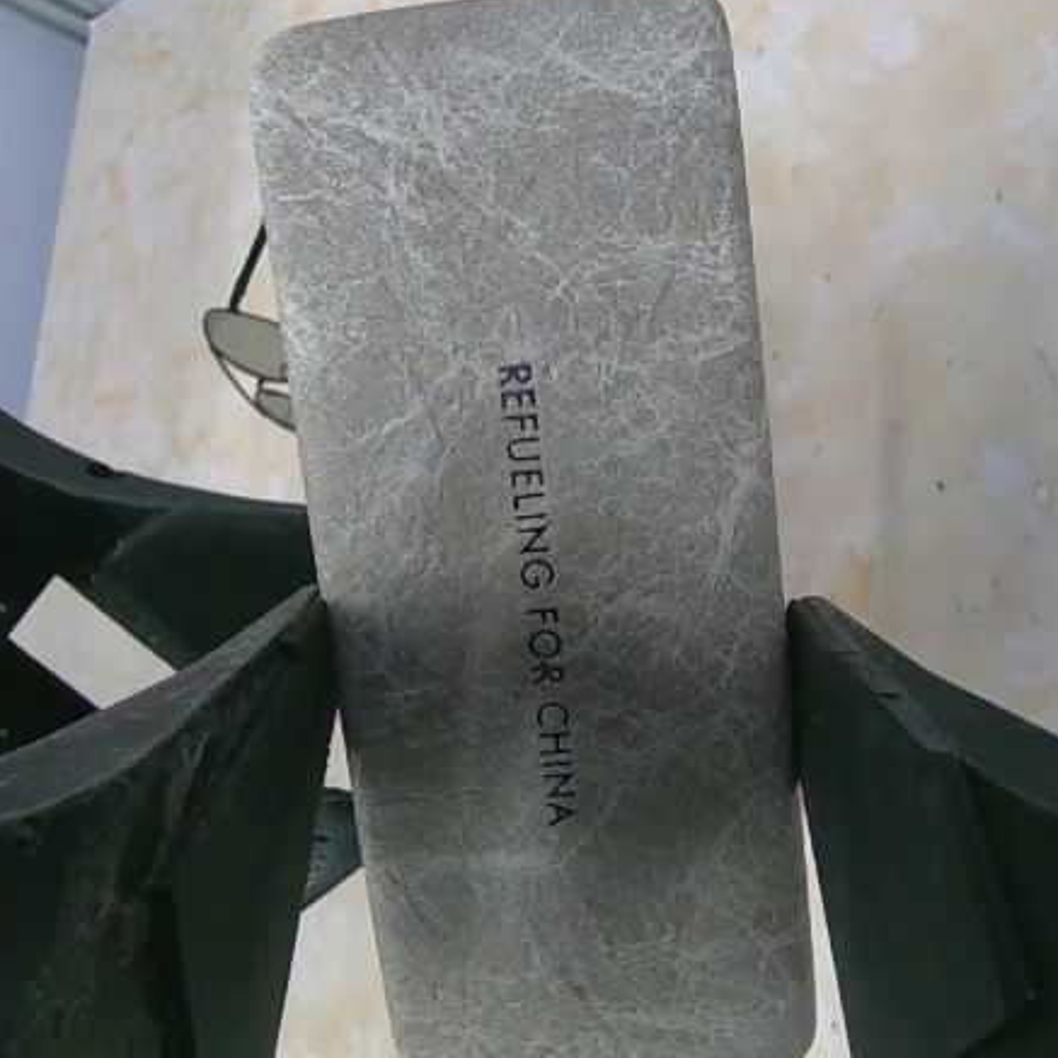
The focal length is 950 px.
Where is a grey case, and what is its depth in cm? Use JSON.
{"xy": [504, 175], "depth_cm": 12.2}
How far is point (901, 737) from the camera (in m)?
0.098
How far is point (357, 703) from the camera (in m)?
0.133
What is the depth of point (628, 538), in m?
0.128
